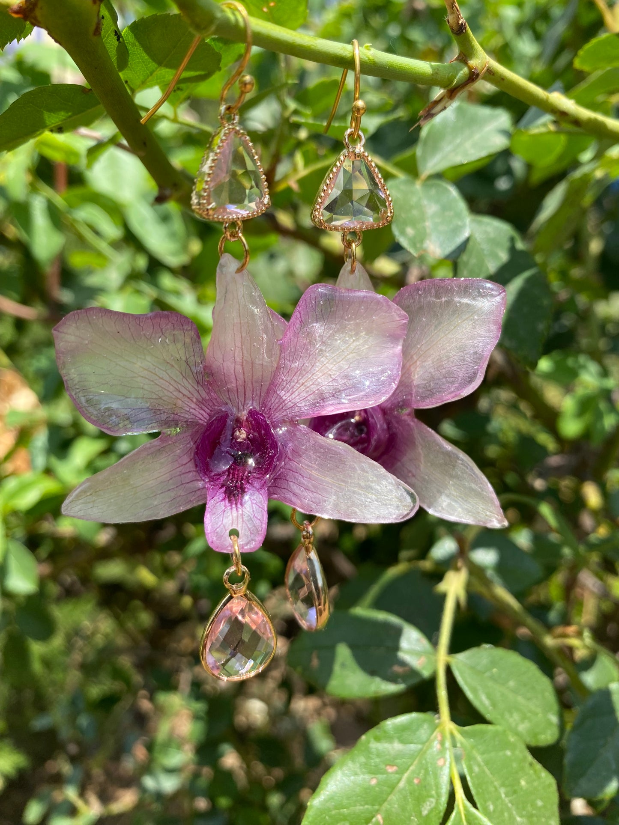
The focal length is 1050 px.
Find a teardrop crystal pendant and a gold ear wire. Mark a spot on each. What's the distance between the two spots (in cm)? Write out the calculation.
Teardrop crystal pendant: pixel (237, 635), depth: about 15.5 cm
Gold ear wire: pixel (356, 99), depth: about 15.5 cm
Offset in the image plane: about 8.1 cm
Depth offset = 15.5 - 15.5 = 0.0 cm
Total distance = sqrt(offset in the image plane^2 + depth offset^2) = sqrt(8.1^2 + 0.0^2) = 8.1 cm
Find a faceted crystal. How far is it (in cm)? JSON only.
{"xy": [229, 179], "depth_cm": 14.6}
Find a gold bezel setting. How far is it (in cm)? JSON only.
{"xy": [207, 176], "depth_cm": 14.5}
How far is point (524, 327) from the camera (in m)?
0.184
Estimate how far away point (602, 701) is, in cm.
18.4
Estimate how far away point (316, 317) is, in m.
0.149
